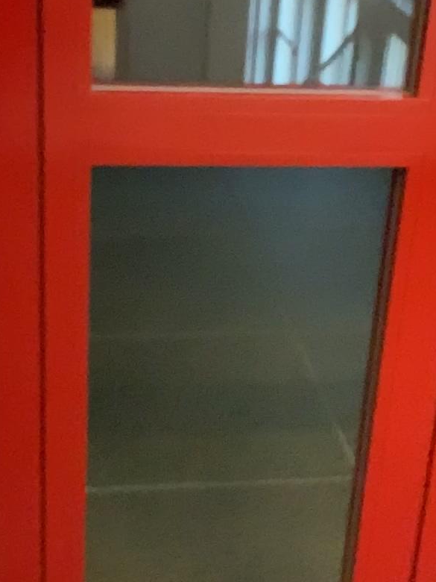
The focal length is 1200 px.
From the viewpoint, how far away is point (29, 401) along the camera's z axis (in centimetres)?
161

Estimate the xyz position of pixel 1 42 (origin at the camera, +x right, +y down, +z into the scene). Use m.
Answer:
(-0.25, -0.28, 1.37)

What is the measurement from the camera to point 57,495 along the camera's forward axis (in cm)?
172

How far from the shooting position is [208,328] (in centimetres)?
324

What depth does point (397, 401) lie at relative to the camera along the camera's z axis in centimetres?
167

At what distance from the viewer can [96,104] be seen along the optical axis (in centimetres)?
144

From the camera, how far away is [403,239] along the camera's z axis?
62.9 inches

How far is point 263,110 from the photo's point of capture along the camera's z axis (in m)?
1.46

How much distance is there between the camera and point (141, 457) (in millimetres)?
2676

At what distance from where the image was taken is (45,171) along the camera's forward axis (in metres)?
1.45
